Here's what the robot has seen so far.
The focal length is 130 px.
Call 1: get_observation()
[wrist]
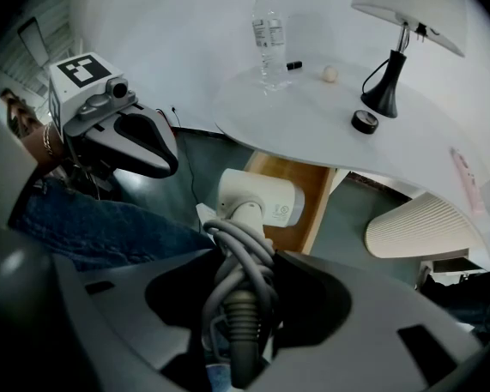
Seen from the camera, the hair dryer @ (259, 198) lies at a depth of 143 millimeters.
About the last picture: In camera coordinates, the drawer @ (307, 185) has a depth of 390 millimeters.
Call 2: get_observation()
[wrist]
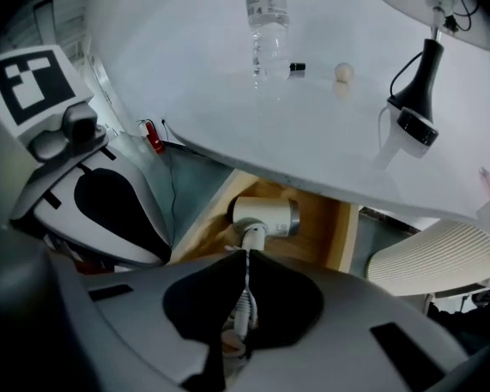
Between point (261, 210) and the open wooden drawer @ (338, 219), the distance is 144 millimeters.
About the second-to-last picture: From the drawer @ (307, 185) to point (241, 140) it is 281 millimeters.
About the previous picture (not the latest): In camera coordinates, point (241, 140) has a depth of 213 millimeters.
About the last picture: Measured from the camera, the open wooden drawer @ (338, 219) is 205 millimeters away.
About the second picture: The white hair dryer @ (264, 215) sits 220 millimeters from the camera.
